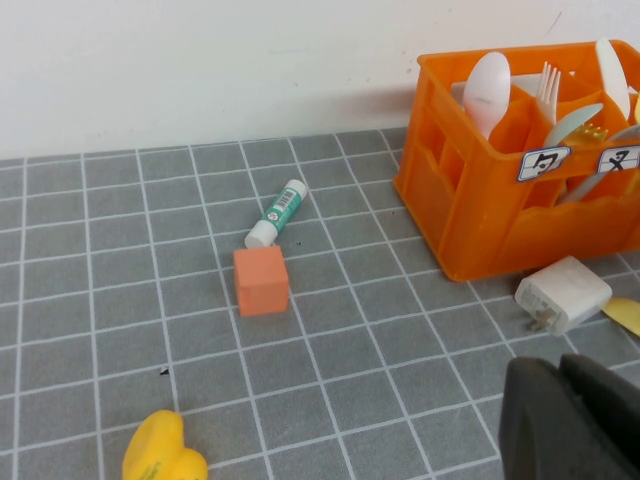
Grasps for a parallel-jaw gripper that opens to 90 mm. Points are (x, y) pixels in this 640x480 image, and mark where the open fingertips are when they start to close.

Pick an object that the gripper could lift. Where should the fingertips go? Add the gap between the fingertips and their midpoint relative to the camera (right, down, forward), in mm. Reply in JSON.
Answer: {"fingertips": [[222, 294], [297, 285]], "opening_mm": 58, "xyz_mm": [-44, 32, 468]}

